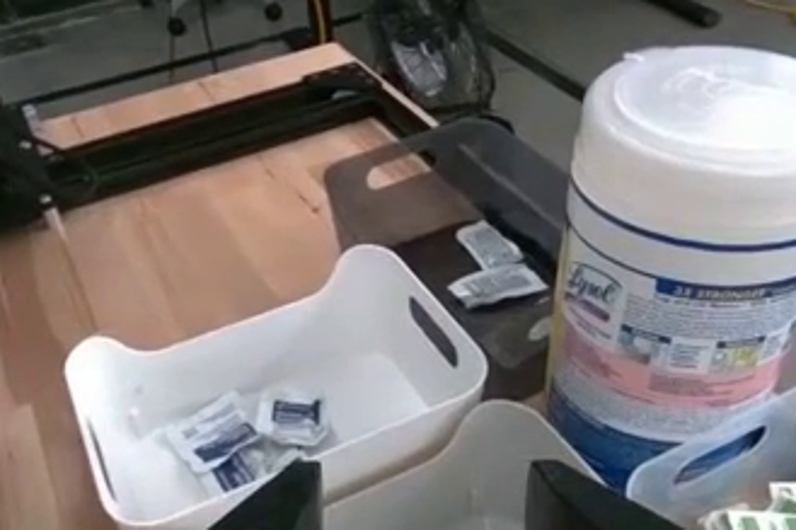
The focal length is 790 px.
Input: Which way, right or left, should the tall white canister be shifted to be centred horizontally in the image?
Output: left
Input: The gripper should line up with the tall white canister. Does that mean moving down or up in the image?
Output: up
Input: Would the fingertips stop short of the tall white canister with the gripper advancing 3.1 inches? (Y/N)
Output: Y
